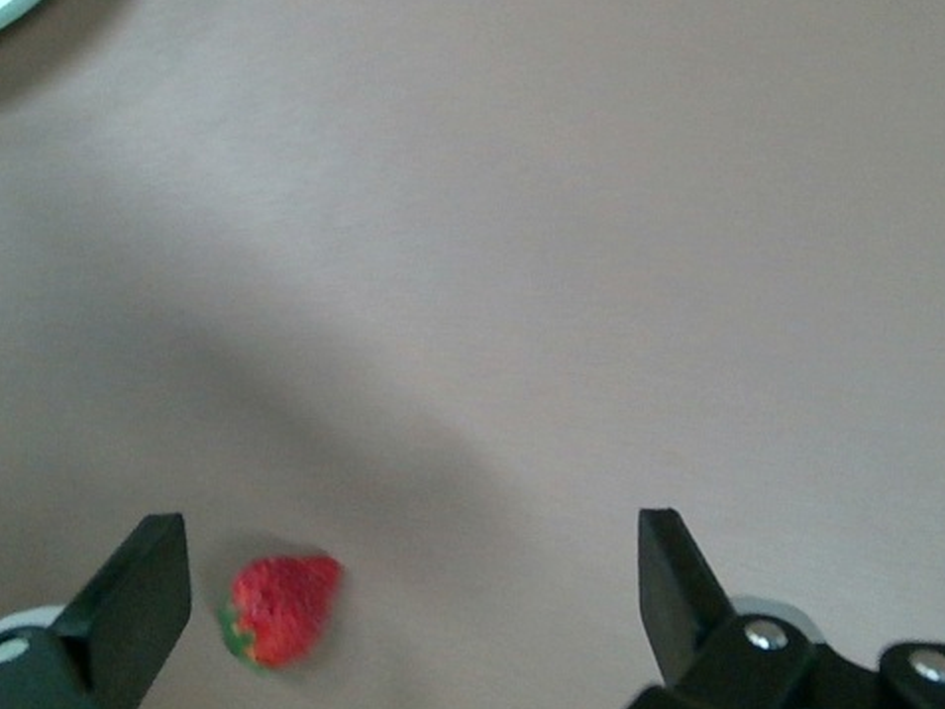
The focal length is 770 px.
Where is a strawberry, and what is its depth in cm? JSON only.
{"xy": [276, 612], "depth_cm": 23.3}
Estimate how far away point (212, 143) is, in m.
0.29
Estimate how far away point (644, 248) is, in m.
0.27
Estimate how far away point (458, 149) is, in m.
0.29
